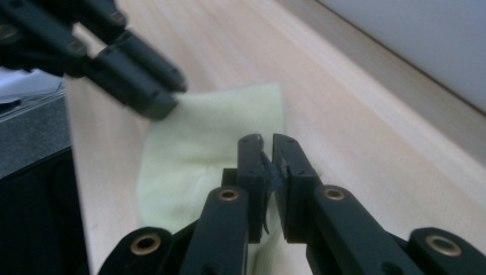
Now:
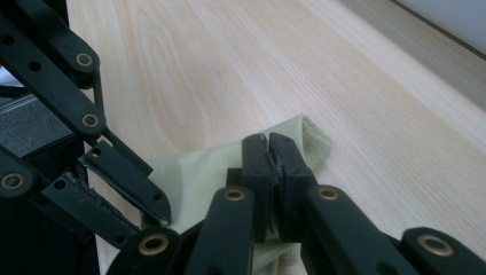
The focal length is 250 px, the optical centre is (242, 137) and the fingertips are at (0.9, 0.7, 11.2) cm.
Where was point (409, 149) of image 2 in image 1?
[375, 164]
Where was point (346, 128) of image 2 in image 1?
[320, 147]
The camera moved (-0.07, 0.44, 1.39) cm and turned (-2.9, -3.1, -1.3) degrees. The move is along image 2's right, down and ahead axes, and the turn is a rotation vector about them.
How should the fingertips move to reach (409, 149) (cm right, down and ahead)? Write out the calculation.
Same point in image 1: (375, 164)
Lens distortion: small, but there's too little parallax to triangulate reliably
Depth ≈ 13.0 cm
Right of the camera = (x − centre x) × depth / focal length = (409 − 242) × 13.0 / 250 = 8.7 cm
Down from the camera = (y − centre y) × depth / focal length = (149 − 137) × 13.0 / 250 = 0.6 cm
Offset = (right, down, depth) − fingertips = (8.7, 0.6, 13.0) − (0.9, 0.7, 11.2) = (7.8, -0.1, 1.8) cm
Between the fingers? no
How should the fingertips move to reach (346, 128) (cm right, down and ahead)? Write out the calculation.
Same point in image 1: (320, 147)
Lens distortion: small
Corrected for the turn = (320, 147) rotated by (2.9, 3.1, 1.3) degrees = (335, 136)
Shift in x = 335 − 346 = -11 px
Pixels from centre = 335 − 242 = 93 px
Depth = (focal length × move right − pixels from centre × move ahead) / shift = (250 × (-0.07) − 93 × 1.39) / (-11) = (-17.5 − 129.27) / (-11) = -146.77 / (-11) = 13.3 cm
Right of the camera = (x − centre x) × depth / focal length = (346 − 242) × 13.3 / 250 = 5.5 cm
Down from the camera = (y − centre y) × depth / focal length = (128 − 137) × 13.3 / 250 = -0.5 cm
Offset = (right, down, depth) − fingertips = (5.5, -0.5, 13.3) − (0.9, 0.7, 11.2) = (4.6, -1.2, 2.1) cm
Between the fingers? no
